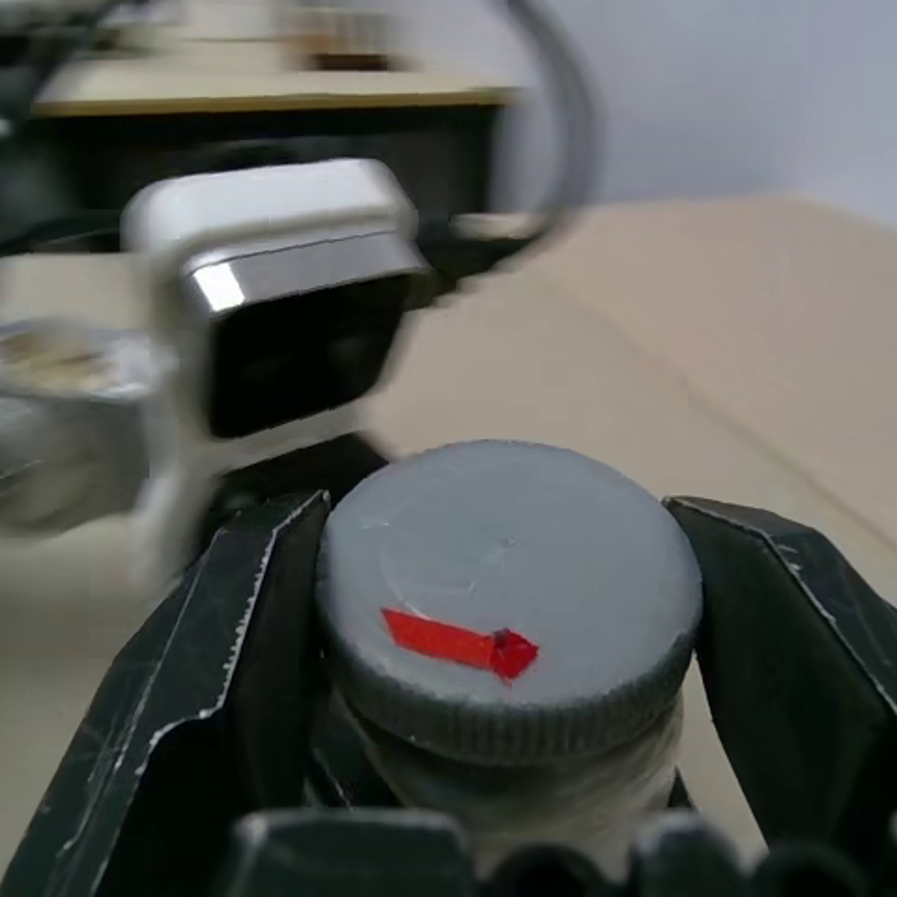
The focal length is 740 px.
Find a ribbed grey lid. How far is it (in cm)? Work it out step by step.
Position in the image: (529, 541)
Opposite edges: (318, 602), (699, 602)
Size in pixels = 699 − 318 = 381 px
Actual size ≈ 4.3 cm
Depth = focal length × actual size / size in pixels = 740 × 4.3 / 381 = 8.4 cm
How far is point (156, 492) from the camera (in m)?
0.153
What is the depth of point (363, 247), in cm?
12.7
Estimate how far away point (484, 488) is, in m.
0.100
